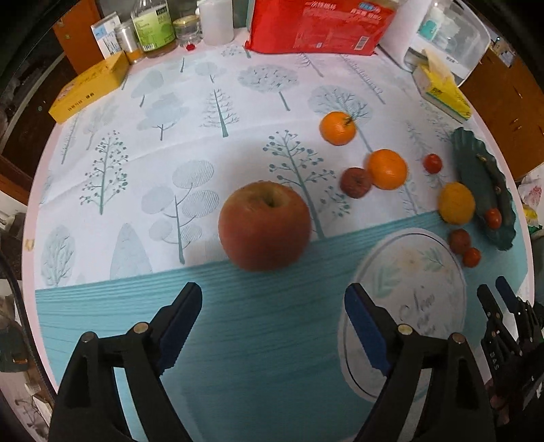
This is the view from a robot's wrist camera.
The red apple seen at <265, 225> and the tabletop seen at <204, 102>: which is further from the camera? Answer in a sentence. Seen from the camera, of the red apple seen at <265, 225> and the tabletop seen at <204, 102> the further one is the tabletop.
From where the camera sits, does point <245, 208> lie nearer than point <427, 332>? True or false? true
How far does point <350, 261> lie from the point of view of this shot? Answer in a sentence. The depth of point <350, 261> is 7.2 inches.
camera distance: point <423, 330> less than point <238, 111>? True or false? true
